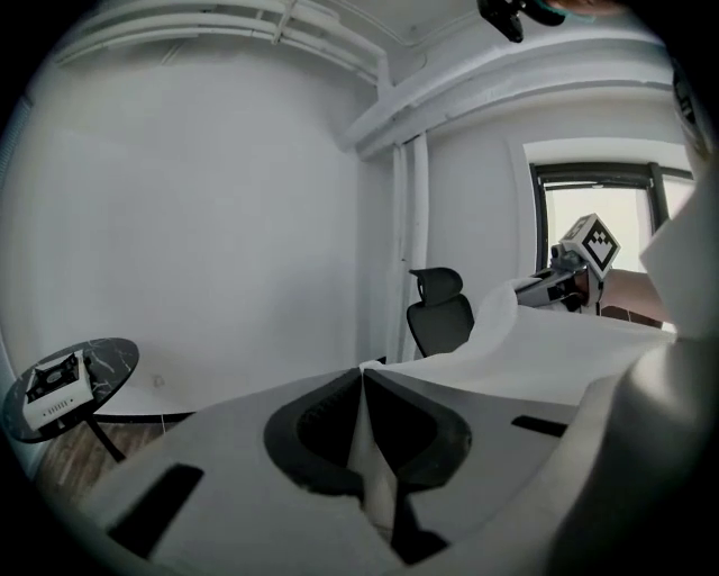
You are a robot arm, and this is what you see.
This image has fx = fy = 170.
I want to know how far the chair at column 440, row 314 is from the camera. I need it in cm. Use a full sentence.
The camera is separated from the chair at column 440, row 314 by 68.5 cm.
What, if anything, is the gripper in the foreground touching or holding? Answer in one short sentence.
It is holding a piece of white, sheet-like material.
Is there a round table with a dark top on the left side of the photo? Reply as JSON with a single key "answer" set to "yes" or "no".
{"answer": "yes"}
Length of the straight line joining the point at column 356, row 326 and the point at column 413, row 353? I need it in cm. Reply in plain English.
Straight-line distance, the point at column 356, row 326 to the point at column 413, row 353: 54.1 cm.
Can you measure the point at column 271, row 345 to the chair at column 440, row 314? I need it in cm. Use a full sentence.
A string stretched from the point at column 271, row 345 to the chair at column 440, row 314 would measure 106.9 cm.
Depth comparison between the point at column 362, row 149 and the point at column 246, row 233: which is farther? Use a full sentence.
Checking the point at column 362, row 149 against the point at column 246, row 233, the farther from the camera turns out to be the point at column 362, row 149.
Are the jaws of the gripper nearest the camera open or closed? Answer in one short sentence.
The jaws are closed, with their tips together.
